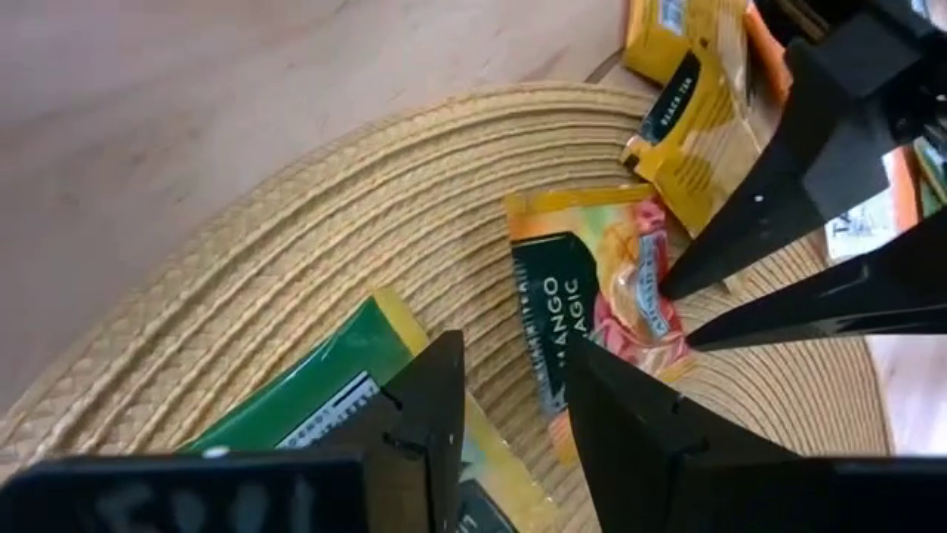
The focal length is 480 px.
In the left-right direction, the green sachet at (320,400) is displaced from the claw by 42 mm to the left.
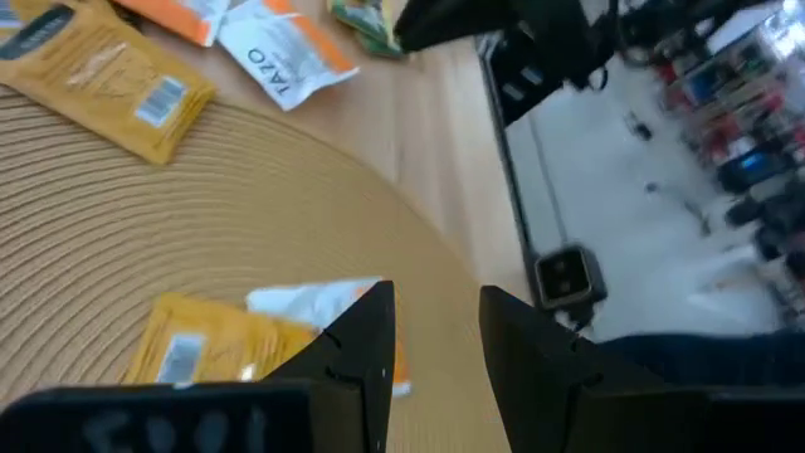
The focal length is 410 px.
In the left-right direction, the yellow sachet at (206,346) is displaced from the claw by 94 mm to the left.
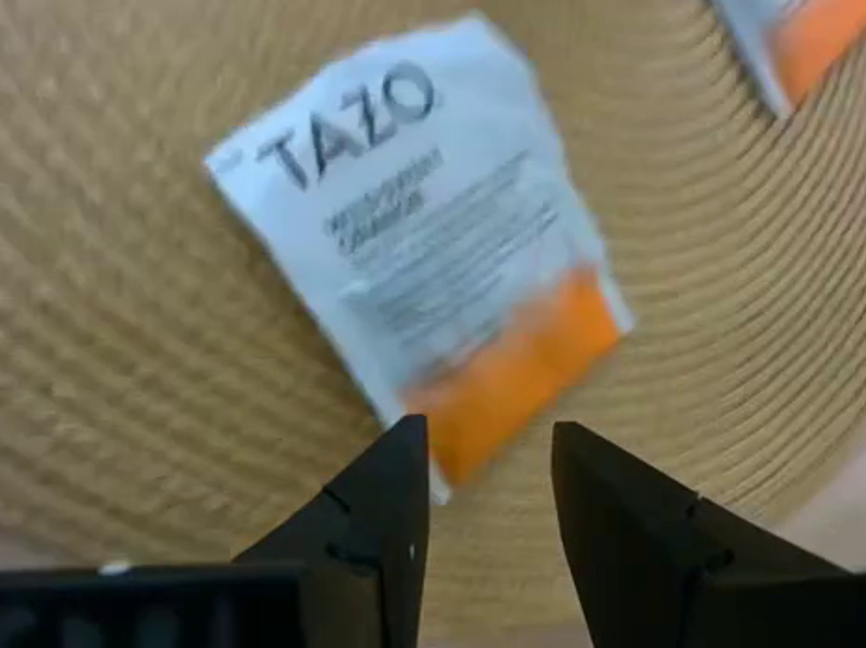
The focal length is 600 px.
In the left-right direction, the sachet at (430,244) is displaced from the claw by 13 mm to the left.
